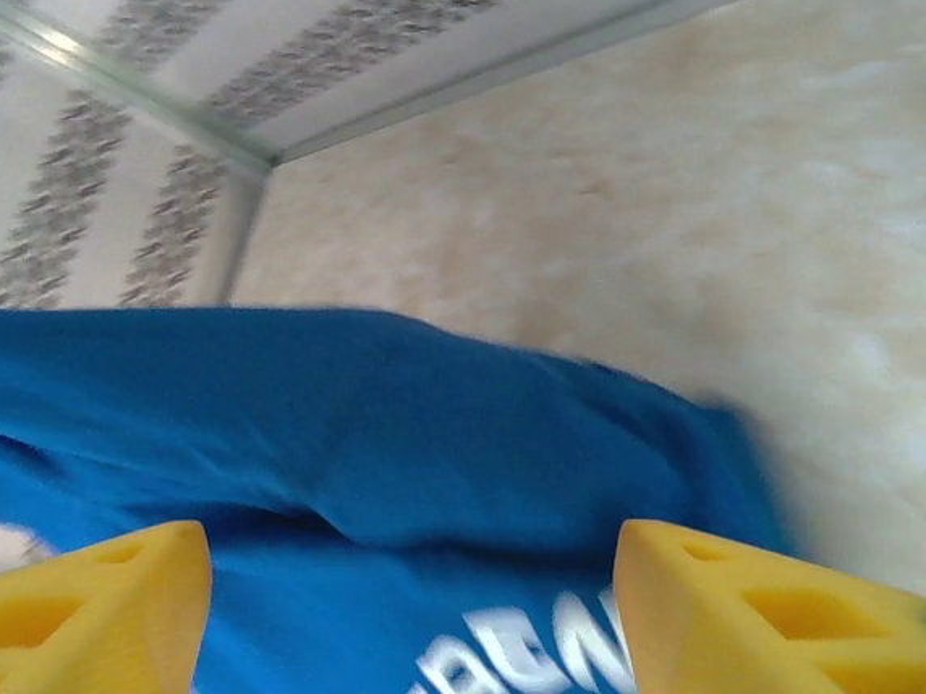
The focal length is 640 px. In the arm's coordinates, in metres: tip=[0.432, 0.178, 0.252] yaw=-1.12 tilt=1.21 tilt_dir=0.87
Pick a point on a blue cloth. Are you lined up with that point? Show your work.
Blue cloth: pixel (413, 492)
Where the gripper would land if lowered straight down: (889, 651)
Error right in the image ≈ -0.074 m
Error up in the image ≈ 0.040 m
Image right, in the arm's axes = (cos(yaw), sin(yaw)) = (cos(-1.12), sin(-1.12)) = (0.436, -0.900)
Image up, in the arm's axes = (-sin(yaw), cos(yaw)) = (0.900, 0.436)
Move = error right × image right + error up × image up = -0.074 × (0.436, -0.900) + 0.040 × (0.900, 0.436) = (0.004, 0.084) m
Goal = tip + move = (0.432, 0.178) + (0.004, 0.084) = (0.436, 0.262) m
Length of the move = √(0.004² + 0.084²) = 0.084 m
Lined up (within 0.02 m)? 0.084 ≥ 0.02, so no
